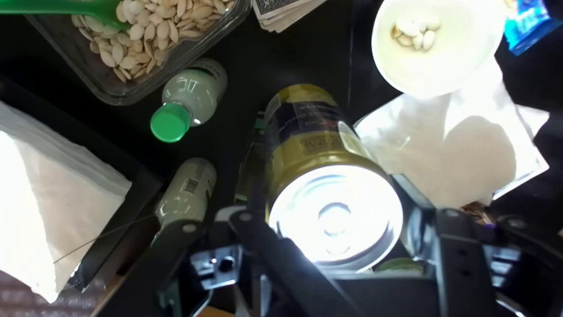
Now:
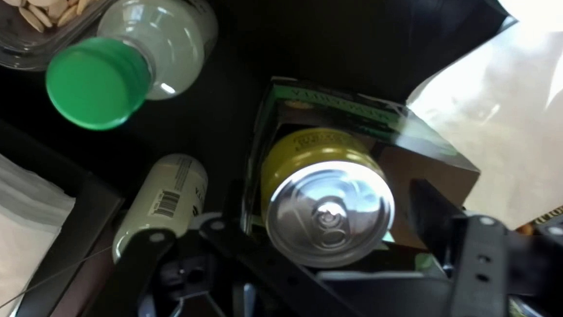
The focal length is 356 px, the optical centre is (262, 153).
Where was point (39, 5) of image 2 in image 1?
[126, 68]
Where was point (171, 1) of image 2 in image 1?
[200, 75]
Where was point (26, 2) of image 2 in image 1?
[118, 65]
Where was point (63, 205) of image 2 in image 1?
[125, 185]
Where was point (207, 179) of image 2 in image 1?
[216, 174]
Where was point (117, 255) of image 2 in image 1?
[160, 213]
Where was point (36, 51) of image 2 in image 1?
[126, 95]
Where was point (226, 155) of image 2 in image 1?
[229, 160]
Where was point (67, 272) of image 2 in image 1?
[120, 232]
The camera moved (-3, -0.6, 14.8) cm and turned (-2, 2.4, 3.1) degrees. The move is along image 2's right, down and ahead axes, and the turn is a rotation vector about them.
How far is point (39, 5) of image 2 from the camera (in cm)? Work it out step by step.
Match in image 1: (126, 68)
Lens distortion: small
With the camera's turn undone = (126, 68) rotated by (2, -2.4, -3.1) degrees = (102, 61)
Shift in x = 102 - 39 = 63 px
Pixels from centre = 102 - 262 = -160 px
Depth = (focal length * move right - pixels from centre * move ahead) / shift = (356 * (-3) - (-160) * 14.8) / 63 = (-1068 - (-2368)) / 63 = 1300 / 63 = 20.6 cm
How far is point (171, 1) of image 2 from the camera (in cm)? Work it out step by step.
Match in image 1: (200, 75)
Lens distortion: small
With the camera's turn undone = (200, 75) rotated by (2, -2.4, -3.1) degrees = (179, 65)
Shift in y = 65 - 1 = 64 px
Pixels from centre = 65 - 153 = -88 px
Depth = (focal length * move down - pixels from centre * move ahead) / shift = (356 * (-0.6) - (-88) * 14.8) / 64 = (-213.6 - (-1302.4)) / 64 = 1088.8 / 64 = 17.0 cm
